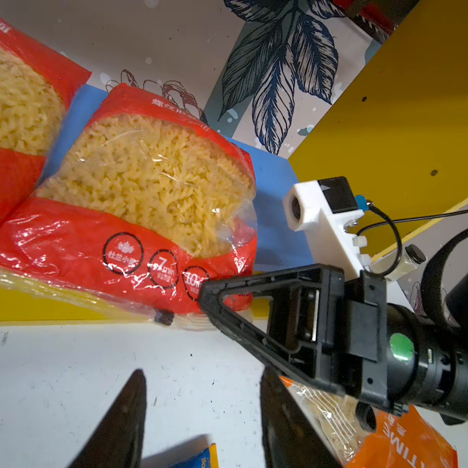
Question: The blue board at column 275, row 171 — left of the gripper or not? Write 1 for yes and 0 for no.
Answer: 0

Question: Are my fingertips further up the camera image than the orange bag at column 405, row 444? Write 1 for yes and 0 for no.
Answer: 1.

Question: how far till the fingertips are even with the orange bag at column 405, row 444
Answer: 4.9 inches.

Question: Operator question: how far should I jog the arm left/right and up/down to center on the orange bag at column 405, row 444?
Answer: 10.4 inches right, 11.9 inches down.

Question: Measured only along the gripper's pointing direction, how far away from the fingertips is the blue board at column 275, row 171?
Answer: 12.5 inches.

